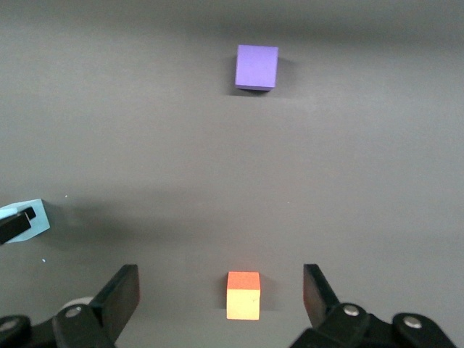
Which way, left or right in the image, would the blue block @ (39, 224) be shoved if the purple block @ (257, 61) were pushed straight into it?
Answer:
left
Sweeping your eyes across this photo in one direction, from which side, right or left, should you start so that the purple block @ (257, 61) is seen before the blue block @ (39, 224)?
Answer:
right
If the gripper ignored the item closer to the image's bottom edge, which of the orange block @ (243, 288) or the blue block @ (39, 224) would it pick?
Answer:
the blue block
